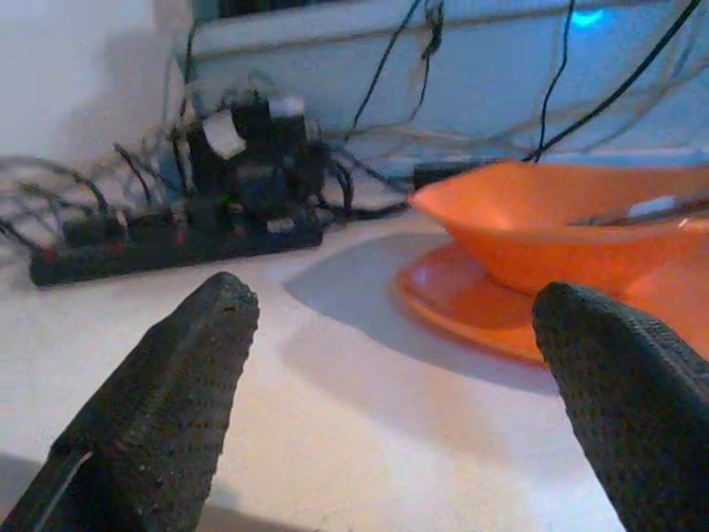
**Question:** I'm checking: pixel 493,495 further than 250 millimetres from the camera?
**Answer:** No.

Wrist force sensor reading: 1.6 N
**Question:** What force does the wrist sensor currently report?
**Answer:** 1.6 N

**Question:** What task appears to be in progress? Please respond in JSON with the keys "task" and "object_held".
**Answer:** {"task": "unclear; the open gripper is positioned above or near a tabletop", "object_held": null}

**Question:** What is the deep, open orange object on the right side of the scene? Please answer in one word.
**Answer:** Bowl

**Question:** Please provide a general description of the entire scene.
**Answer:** The two dark, textured fingers of a gripper are spread apart in front of a pale surface. Orange dishware stands on the right, while a dark power strip crowded with plugs and cables lies on the left. Several more cables hang against the wall in the background.

